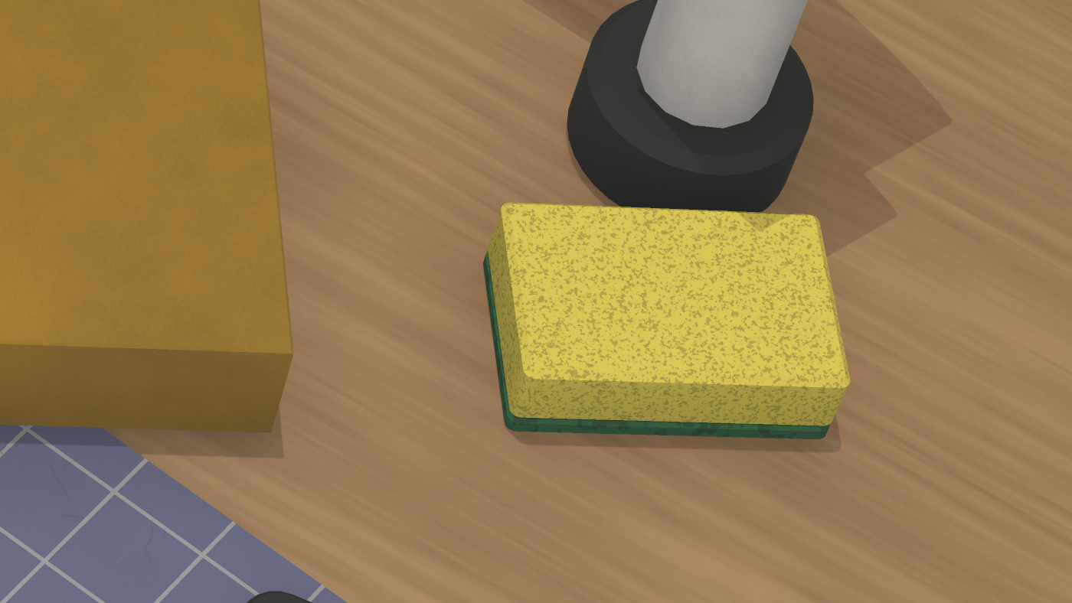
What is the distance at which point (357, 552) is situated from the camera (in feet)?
3.874

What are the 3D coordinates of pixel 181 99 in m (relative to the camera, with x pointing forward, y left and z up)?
(1.209, 0.101, 0.058)

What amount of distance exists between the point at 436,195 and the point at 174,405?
0.126 m

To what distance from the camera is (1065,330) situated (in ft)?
4.213

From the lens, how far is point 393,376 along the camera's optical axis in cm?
122.0

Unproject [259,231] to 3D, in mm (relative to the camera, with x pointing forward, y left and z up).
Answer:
(1187, 77, 20)

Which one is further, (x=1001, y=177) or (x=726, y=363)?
(x=1001, y=177)

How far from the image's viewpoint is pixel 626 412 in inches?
47.84

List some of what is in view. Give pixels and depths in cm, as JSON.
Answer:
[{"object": "sponge", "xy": [664, 322], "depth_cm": 121.5}]

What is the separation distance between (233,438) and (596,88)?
0.158m

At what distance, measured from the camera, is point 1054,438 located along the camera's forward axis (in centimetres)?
125.8

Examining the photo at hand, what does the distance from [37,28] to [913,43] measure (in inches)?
11.51

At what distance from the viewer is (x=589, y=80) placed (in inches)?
49.66

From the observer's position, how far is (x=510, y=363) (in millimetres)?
1212

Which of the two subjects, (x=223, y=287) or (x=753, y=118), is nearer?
(x=223, y=287)

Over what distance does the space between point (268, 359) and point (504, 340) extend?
8.5 cm

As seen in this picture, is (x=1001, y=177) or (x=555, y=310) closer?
(x=555, y=310)

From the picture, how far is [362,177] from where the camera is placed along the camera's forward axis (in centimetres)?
126.2
